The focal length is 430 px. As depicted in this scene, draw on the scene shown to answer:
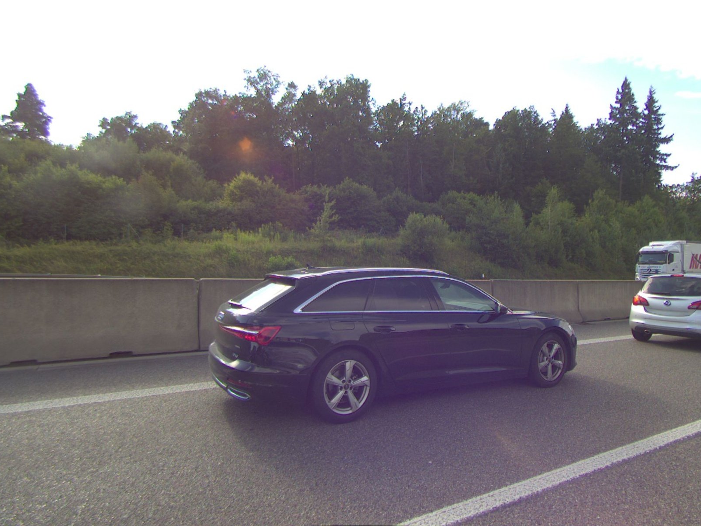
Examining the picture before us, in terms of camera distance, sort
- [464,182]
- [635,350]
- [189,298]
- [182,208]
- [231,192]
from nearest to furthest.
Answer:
[189,298], [635,350], [182,208], [231,192], [464,182]

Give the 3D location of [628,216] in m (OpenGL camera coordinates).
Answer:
(40.06, 6.43, -60.83)

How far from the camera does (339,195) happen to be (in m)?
44.1

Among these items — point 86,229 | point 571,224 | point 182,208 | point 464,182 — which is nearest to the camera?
point 86,229

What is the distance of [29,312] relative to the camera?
635cm

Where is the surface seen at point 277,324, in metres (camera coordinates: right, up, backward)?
(-0.66, -0.53, -3.91)

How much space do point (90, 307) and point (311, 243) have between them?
89.5 feet

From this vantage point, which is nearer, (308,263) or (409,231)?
(308,263)

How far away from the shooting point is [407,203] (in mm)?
48564

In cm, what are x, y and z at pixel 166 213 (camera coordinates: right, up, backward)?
(-1594, 409, -3791)

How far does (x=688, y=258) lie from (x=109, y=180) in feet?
163

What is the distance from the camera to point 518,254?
42.5m

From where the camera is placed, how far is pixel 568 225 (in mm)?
47905

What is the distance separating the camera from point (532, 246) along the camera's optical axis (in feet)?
145

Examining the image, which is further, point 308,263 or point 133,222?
point 133,222

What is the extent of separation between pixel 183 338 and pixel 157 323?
0.48m

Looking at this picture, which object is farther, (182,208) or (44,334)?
(182,208)

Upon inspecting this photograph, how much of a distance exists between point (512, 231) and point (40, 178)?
135 feet

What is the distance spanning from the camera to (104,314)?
678 cm

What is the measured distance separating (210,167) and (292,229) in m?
44.2

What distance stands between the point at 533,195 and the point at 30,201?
6936 centimetres

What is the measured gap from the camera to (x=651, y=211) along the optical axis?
64839 millimetres

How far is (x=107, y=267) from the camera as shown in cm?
2536
